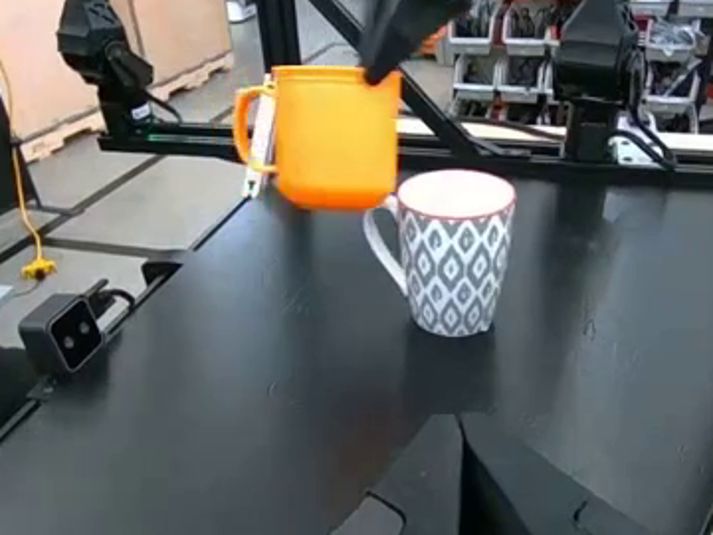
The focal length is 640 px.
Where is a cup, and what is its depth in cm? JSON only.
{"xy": [450, 209], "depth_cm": 42.6}
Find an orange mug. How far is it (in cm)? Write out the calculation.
Location: (335, 167)
Opposite edges: (313, 207), (319, 66)
Apparent size = √((319 − 313)² + (207 − 66)²) = 141 px
Actual size ≈ 9.0 cm
Distance from the camera = focal length × actual size / apparent size = 640 × 9.0 / 141 = 40.9 cm
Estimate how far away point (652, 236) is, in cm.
60.0
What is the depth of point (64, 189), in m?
2.90
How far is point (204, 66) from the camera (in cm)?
366.9
